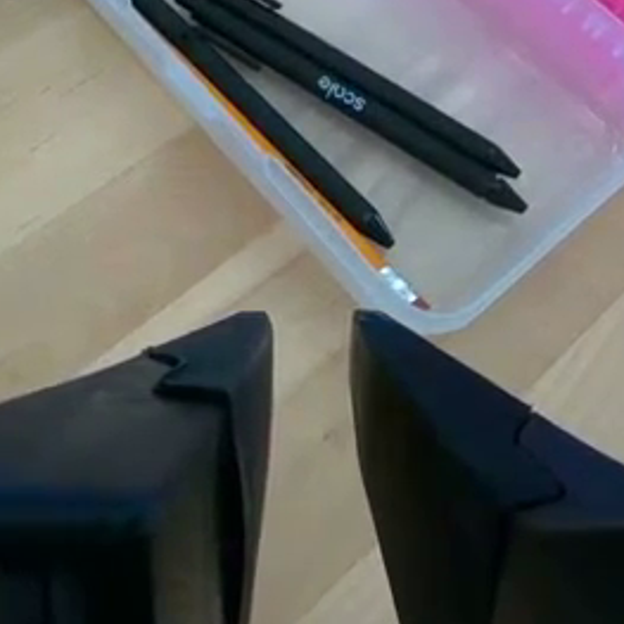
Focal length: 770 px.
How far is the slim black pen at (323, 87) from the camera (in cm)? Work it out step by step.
Actual size ≈ 14.7 cm
Endpoints: (176, 0), (525, 207)
Size in pixels = √((525 - 176)² + (207 - 0)²) = 406 px
Depth = focal length · actual size / size in pixels = 770 · 14.7 / 406 = 27.9 cm
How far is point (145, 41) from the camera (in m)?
0.260
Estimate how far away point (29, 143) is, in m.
0.266
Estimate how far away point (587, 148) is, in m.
0.282
